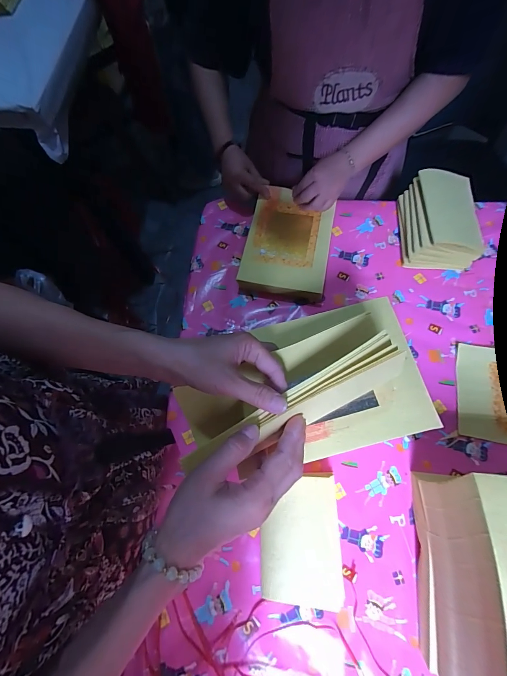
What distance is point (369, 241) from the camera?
65.5 centimetres

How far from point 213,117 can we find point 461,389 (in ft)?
2.502

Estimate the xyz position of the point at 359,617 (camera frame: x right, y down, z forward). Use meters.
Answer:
(0.148, 0.389, 0.444)

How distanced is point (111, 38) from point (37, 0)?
0.289 meters

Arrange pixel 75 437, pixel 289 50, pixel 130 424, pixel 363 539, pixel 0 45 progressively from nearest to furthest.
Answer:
pixel 75 437 < pixel 130 424 < pixel 363 539 < pixel 289 50 < pixel 0 45

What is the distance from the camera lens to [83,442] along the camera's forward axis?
28.3 cm

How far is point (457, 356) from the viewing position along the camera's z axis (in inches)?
22.21

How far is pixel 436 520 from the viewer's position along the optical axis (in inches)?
16.77

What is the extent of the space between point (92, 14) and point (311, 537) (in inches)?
66.40

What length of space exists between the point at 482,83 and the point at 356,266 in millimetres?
868

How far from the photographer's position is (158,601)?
0.786 ft

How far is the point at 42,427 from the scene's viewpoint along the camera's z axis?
0.800ft

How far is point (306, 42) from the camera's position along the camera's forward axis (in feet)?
1.657

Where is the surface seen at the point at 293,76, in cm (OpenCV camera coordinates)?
(6.9, -45.6, 55.5)

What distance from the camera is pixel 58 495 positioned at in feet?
0.789

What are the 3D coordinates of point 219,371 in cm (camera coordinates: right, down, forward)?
(-3.0, 3.0, 28.4)

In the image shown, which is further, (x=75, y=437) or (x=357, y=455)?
(x=357, y=455)

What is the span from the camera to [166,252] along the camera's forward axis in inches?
63.82

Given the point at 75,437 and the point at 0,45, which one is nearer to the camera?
the point at 75,437

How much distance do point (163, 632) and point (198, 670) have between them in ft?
0.216

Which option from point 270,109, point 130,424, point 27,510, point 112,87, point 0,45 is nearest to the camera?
point 27,510

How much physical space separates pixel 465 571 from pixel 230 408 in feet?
1.085

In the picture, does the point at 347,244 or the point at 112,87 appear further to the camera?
the point at 112,87
